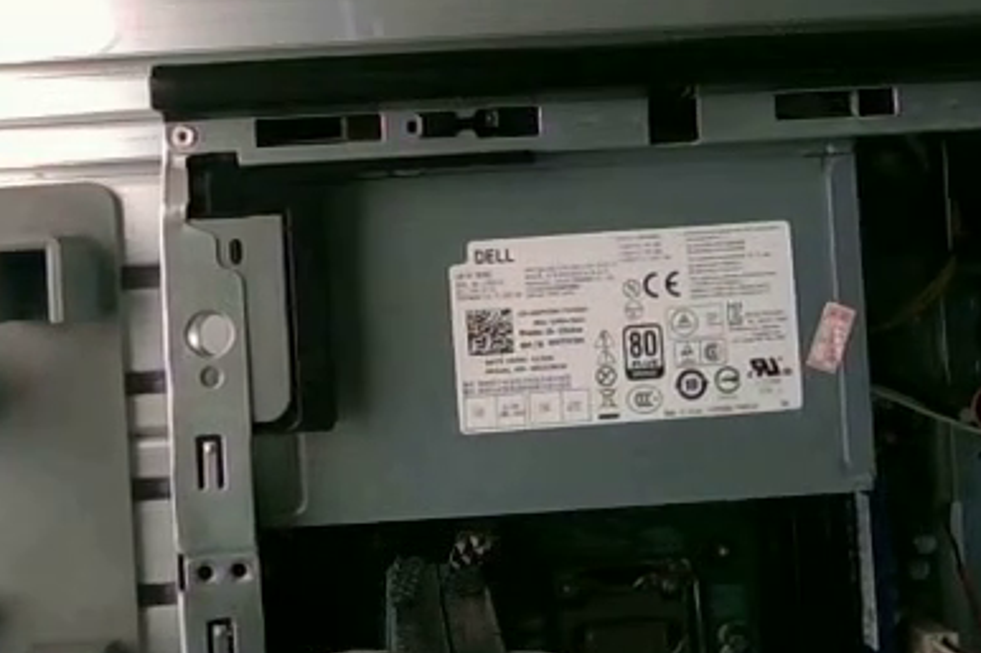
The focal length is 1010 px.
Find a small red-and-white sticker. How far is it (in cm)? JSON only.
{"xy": [832, 336], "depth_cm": 22.5}
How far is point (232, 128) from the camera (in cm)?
21.4
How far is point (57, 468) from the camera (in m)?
0.371
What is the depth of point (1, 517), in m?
0.369
